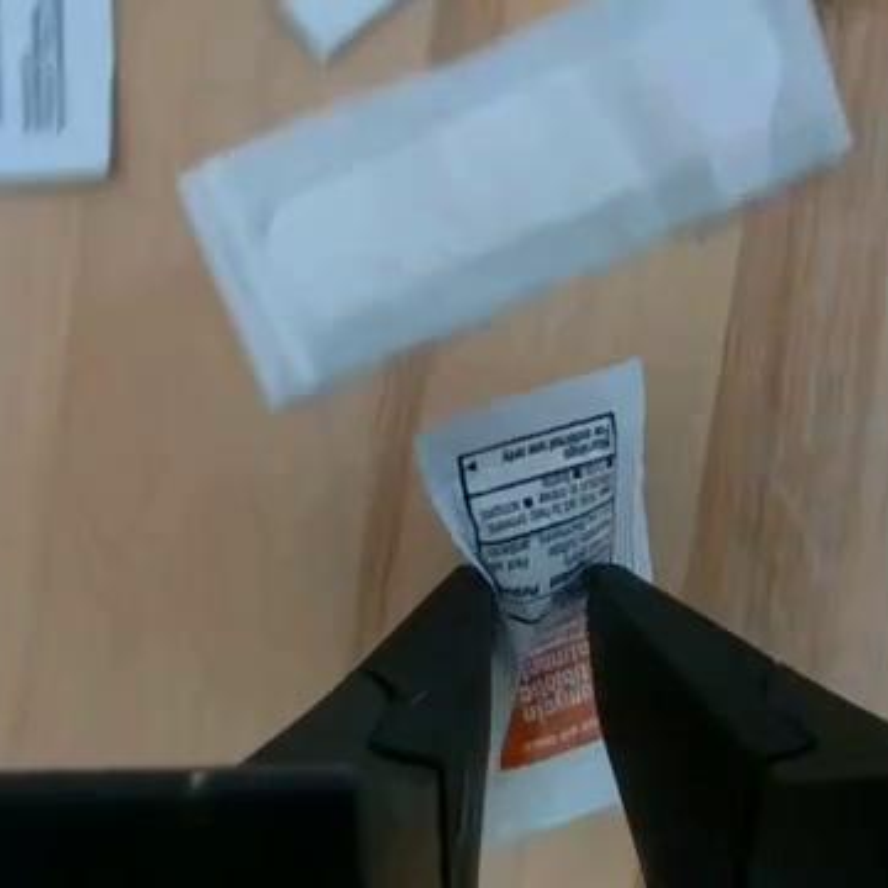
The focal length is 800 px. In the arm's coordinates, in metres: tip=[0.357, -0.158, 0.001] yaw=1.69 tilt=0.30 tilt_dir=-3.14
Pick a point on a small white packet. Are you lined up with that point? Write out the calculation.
Small white packet: pixel (538, 529)
Where the gripper would land: (532, 591)
Offset right in the image ≈ 0.000 m
Offset up in the image ≈ 0.009 m
Image right, in the arm's axes = (cos(yaw), sin(yaw)) = (cos(1.69), sin(1.69)) = (-0.119, 0.993)
Image up, in the arm's axes = (-sin(yaw), cos(yaw)) = (-0.993, -0.119)
Move = offset right * image right + offset up * image up = 0.000 * (-0.119, 0.993) + 0.009 * (-0.993, -0.119) = (-0.009, -0.001) m
Target = tip + move = (0.357, -0.158) + (-0.009, -0.001) = (0.348, -0.159) m
Length of the move = sqrt((-0.009)^2 + (-0.001)^2) = 0.009 m
Lined up (within 0.02 m)? 0.009 < 0.02, so yes
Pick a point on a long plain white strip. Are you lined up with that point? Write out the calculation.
Long plain white strip: pixel (501, 183)
Where the gripper would land: (532, 591)
Offset right in the image ≈ -0.003 m
Offset up in the image ≈ 0.057 m
Image right, in the arm's axes = (cos(yaw), sin(yaw)) = (cos(1.69), sin(1.69)) = (-0.119, 0.993)
Image up, in the arm's axes = (-sin(yaw), cos(yaw)) = (-0.993, -0.119)
Move = offset right * image right + offset up * image up = -0.003 * (-0.119, 0.993) + 0.057 * (-0.993, -0.119) = (-0.056, -0.010) m
Target = tip + move = (0.357, -0.158) + (-0.056, -0.010) = (0.301, -0.168) m
Length of the move = sqrt((-0.056)^2 + (-0.010)^2) = 0.057 m
Lined up (within 0.02 m)? 0.057 >= 0.02, so no
